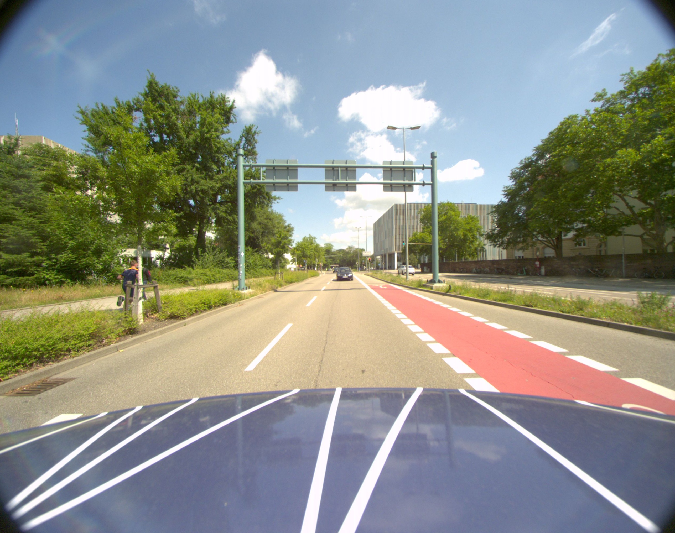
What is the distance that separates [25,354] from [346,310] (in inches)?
290

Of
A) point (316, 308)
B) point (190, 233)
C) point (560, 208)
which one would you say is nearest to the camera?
point (316, 308)

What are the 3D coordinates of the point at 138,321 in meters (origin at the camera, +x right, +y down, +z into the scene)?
(-5.17, 1.42, 6.21)

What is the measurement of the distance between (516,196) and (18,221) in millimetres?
42613

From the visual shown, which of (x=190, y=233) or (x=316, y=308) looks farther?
(x=190, y=233)

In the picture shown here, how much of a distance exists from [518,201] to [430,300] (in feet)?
103

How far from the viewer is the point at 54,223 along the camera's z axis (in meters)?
13.2

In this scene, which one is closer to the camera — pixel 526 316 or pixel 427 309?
pixel 526 316

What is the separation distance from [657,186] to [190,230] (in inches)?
1524

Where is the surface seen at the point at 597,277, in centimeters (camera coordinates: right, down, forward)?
(2589, 110, 2368)

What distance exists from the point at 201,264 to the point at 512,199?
3614 centimetres

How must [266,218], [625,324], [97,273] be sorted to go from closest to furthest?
1. [625,324]
2. [97,273]
3. [266,218]

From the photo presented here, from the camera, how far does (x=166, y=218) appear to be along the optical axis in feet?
22.7

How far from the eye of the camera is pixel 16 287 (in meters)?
11.7

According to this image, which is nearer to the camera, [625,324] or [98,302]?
[625,324]

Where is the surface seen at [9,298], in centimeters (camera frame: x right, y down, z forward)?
(-1275, 124, 935)

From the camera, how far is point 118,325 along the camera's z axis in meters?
5.27

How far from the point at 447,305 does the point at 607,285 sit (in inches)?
736

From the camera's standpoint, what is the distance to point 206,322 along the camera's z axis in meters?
7.77

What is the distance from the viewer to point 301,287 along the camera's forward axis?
19732 millimetres

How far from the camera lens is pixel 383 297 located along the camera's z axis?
39.4 ft

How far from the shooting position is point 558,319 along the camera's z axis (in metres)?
6.01

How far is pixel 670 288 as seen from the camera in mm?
14515
